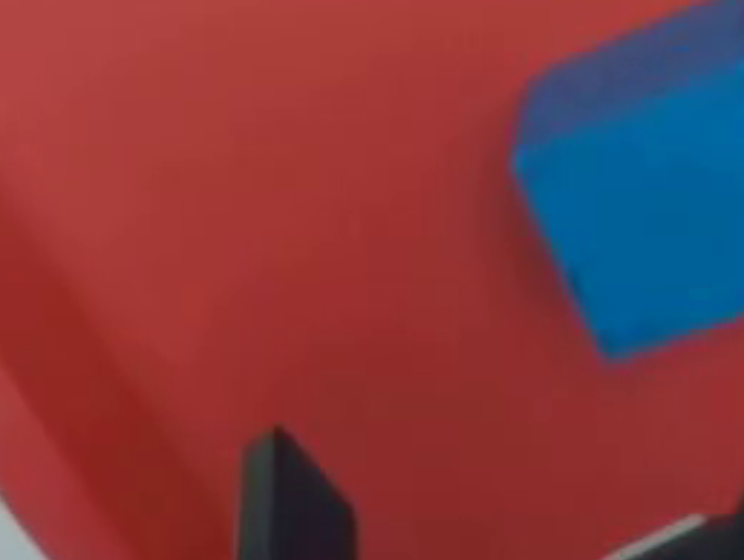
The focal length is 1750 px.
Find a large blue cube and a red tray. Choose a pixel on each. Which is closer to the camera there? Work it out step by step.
Large blue cube: pixel (670, 174), depth ≈ 33.3 cm
Red tray: pixel (168, 88), depth ≈ 39.2 cm
Compare the depths: 33.3 < 39.2
Answer: large blue cube
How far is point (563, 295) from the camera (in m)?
0.405
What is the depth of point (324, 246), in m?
0.407
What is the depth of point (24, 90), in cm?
39.8
